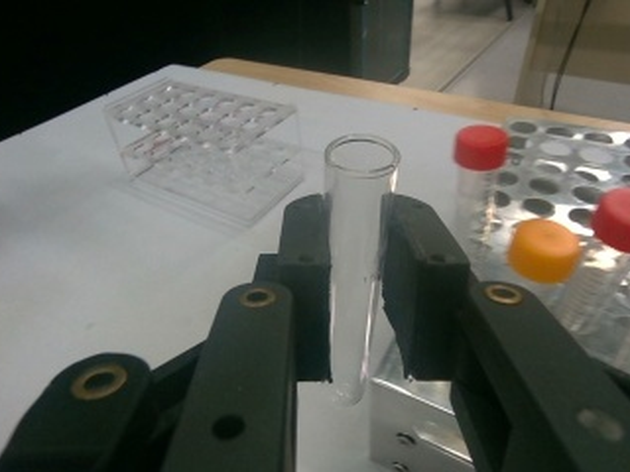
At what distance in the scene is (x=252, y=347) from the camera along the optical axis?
0.061 meters

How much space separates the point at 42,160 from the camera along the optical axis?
465 mm

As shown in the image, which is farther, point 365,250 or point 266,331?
point 365,250

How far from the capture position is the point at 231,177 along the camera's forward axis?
34.8cm

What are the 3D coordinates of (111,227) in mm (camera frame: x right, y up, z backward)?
(-173, 8, -367)

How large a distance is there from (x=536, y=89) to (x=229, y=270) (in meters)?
1.531

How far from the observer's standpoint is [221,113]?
14.13 inches

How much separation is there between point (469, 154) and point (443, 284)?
109 millimetres

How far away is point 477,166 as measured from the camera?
0.171m

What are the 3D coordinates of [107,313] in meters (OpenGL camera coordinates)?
(-0.141, -0.053, -0.294)

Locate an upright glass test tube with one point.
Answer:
[355, 256]

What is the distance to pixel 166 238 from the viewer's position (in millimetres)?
350

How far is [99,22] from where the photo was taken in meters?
0.928

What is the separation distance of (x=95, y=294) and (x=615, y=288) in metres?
0.309

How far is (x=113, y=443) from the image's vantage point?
49 millimetres

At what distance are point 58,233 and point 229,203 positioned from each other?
149mm

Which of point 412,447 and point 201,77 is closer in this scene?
point 412,447

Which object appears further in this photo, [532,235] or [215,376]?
[532,235]
